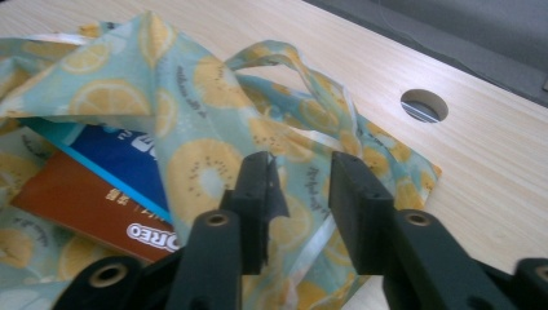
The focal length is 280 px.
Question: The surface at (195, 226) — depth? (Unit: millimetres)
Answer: approx. 65 millimetres

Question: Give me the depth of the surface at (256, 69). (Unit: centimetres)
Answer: approx. 33.1 centimetres

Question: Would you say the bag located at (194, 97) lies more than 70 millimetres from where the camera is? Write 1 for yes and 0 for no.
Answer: 1

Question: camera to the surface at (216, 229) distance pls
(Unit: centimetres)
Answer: approx. 6.4 centimetres

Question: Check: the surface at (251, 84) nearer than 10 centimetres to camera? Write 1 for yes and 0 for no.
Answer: 0

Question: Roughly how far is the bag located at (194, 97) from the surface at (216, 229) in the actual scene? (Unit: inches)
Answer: approx. 4.3 inches

